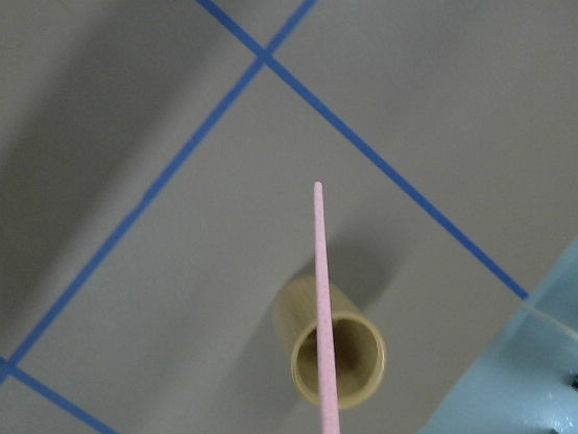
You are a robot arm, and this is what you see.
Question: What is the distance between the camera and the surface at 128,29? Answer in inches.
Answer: About 17.9 inches from the camera.

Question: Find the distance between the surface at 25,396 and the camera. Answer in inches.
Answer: Estimated at 19.1 inches.

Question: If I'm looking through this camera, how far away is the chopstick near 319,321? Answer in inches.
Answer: Estimated at 7.9 inches.

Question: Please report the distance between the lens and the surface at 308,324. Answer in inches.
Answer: Around 15.4 inches.

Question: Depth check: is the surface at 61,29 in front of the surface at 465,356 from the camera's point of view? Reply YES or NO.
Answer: YES

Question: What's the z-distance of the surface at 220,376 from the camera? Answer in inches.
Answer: The depth is 20.3 inches.

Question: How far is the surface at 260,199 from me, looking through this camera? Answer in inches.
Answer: 19.6 inches, roughly.

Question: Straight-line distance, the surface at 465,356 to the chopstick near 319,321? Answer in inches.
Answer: It's about 16.7 inches.

